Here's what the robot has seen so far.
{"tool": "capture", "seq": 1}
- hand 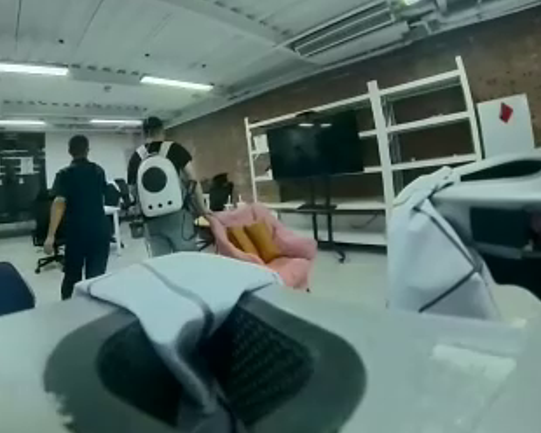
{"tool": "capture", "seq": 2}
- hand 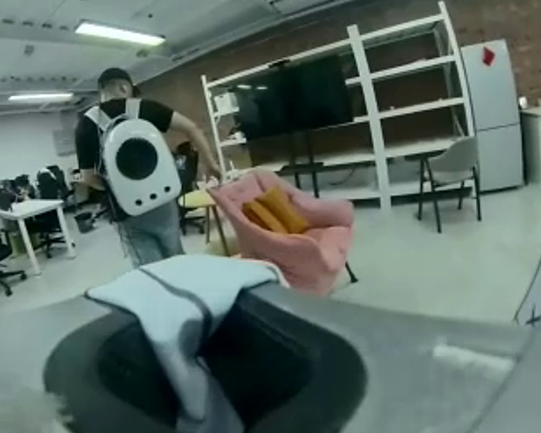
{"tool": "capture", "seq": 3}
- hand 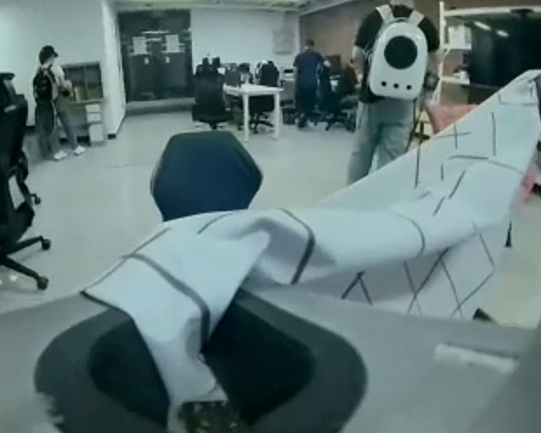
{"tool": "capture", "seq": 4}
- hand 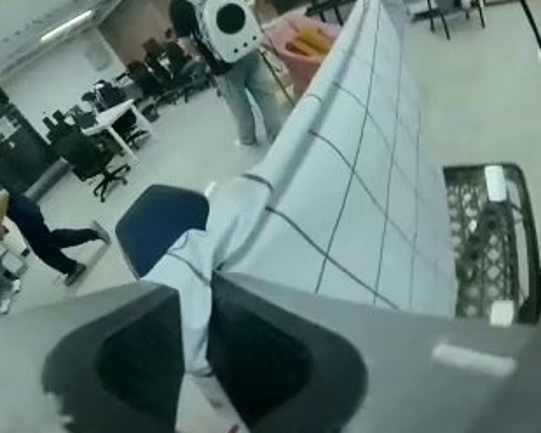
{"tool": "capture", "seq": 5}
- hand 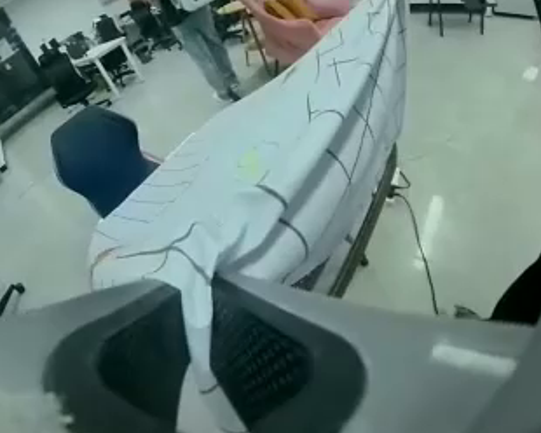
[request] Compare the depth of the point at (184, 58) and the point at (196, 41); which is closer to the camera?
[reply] the point at (196, 41)
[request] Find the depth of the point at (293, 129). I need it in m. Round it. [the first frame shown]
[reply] approximately 3.3 meters
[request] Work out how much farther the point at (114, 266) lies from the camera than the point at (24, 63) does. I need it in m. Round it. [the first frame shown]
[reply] approximately 1.8 meters
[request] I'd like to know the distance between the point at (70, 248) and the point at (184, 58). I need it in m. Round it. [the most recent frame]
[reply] approximately 3.4 meters
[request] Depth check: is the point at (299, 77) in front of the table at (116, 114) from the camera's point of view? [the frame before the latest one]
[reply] yes
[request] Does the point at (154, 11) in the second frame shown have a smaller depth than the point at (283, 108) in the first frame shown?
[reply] yes
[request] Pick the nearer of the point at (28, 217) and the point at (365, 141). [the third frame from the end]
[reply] the point at (28, 217)
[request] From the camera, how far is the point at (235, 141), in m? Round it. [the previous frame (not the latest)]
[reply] approximately 2.7 meters
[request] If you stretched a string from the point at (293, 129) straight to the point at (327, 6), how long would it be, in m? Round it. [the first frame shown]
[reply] approximately 1.5 meters
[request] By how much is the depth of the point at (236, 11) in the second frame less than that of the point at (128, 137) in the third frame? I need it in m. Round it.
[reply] 0.8 meters
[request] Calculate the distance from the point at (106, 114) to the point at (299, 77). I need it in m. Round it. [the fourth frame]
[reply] approximately 3.1 meters
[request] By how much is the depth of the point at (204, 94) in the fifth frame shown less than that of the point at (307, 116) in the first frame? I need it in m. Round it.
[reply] 0.7 meters
